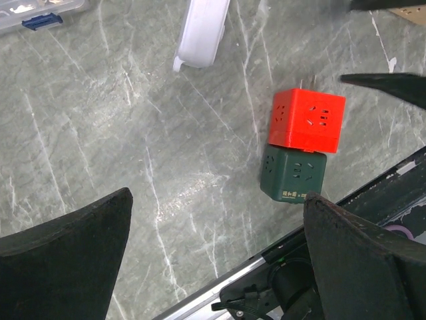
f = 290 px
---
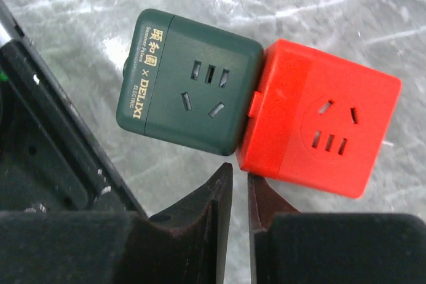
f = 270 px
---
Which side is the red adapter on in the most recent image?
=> right
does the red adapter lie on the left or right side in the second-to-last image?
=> right
